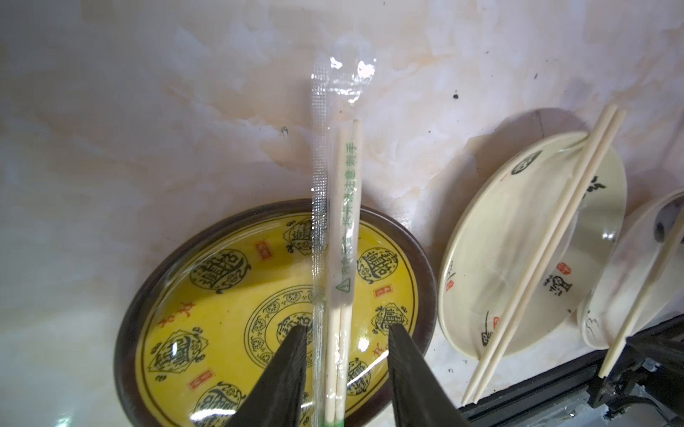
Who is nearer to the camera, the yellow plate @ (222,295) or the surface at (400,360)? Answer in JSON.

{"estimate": "surface at (400,360)"}

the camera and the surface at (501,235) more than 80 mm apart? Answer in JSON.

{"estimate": true}

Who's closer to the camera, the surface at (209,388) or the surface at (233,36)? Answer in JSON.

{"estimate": "surface at (233,36)"}

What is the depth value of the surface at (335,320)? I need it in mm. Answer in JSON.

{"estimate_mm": 109}

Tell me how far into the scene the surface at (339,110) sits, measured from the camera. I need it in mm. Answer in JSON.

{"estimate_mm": 105}

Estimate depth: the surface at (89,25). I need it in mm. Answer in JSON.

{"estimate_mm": 74}

